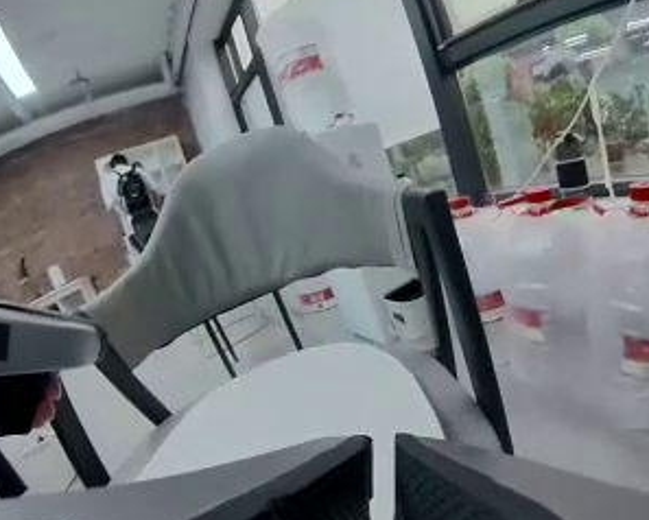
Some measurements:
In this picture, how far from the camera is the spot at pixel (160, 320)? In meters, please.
0.527 metres
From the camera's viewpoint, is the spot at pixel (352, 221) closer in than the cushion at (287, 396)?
no
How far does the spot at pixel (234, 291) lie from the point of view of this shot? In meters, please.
0.576 metres
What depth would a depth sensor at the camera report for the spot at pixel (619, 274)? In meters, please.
0.471 metres
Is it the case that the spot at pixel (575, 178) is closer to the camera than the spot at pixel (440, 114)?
yes
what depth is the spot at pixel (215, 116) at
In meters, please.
3.442 metres
